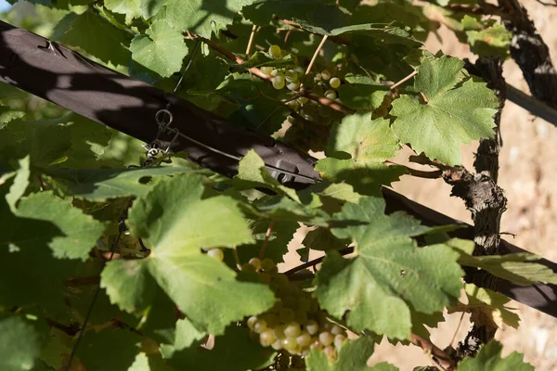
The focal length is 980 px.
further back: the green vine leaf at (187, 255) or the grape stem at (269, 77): the grape stem
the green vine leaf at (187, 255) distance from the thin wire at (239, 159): 25.3 cm
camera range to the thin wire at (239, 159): 96.7 cm
